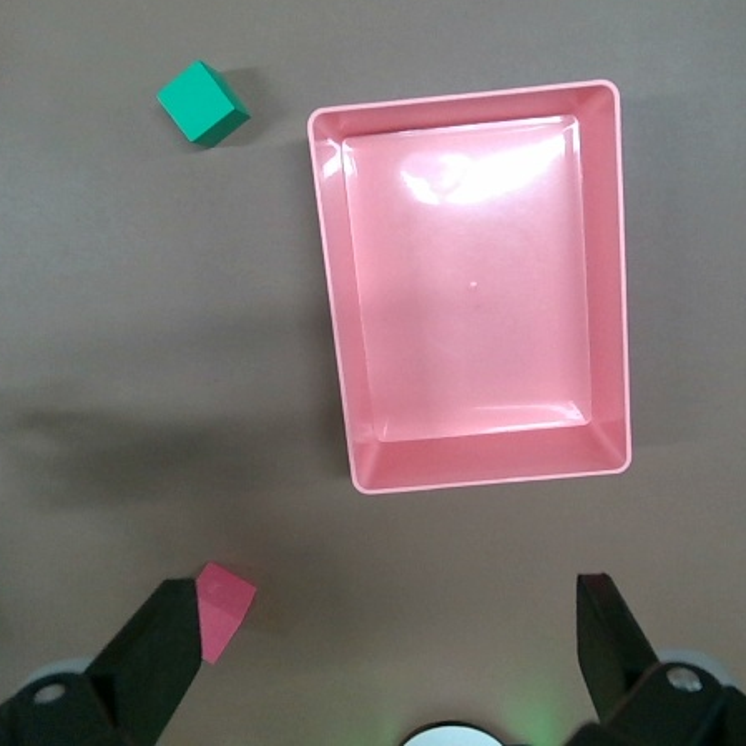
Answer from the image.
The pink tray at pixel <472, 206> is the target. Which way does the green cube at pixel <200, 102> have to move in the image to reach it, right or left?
Right.
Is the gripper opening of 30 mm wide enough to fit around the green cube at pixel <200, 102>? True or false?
False.
